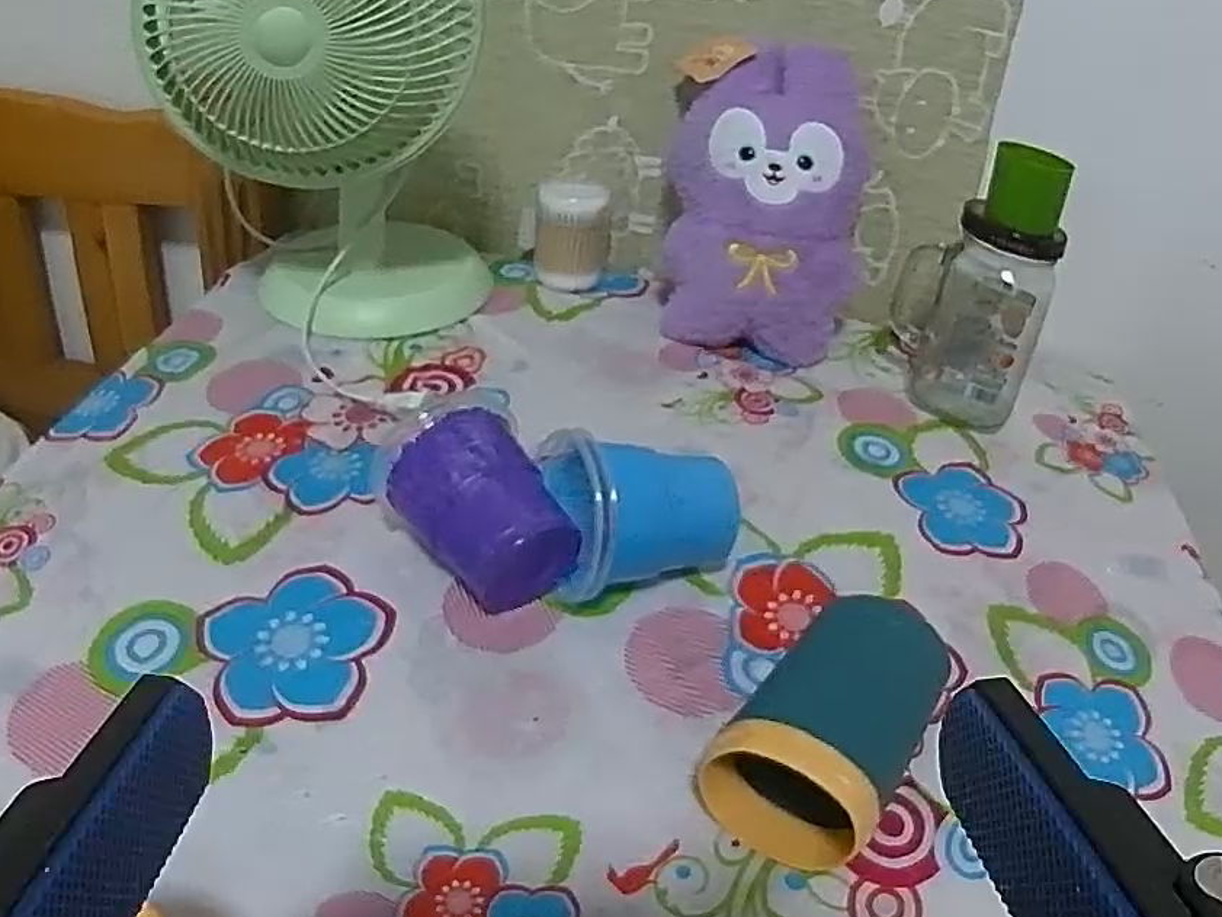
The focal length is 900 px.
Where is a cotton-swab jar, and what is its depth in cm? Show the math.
Location: (571, 234)
Edge pixels: (570, 291), (575, 181)
Apparent size = √((575 − 570)² + (291 − 181)²) = 110 px
Actual size ≈ 8.4 cm
Depth = focal length × actual size / apparent size = 900 × 8.4 / 110 = 68.7 cm
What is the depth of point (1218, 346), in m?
0.626
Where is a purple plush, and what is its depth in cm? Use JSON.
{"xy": [762, 199], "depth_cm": 56.4}
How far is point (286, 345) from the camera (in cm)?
57.4
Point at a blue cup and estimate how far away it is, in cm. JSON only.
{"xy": [651, 512], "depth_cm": 38.1}
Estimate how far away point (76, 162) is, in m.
0.706
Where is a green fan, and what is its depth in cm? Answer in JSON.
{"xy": [317, 79], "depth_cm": 45.6}
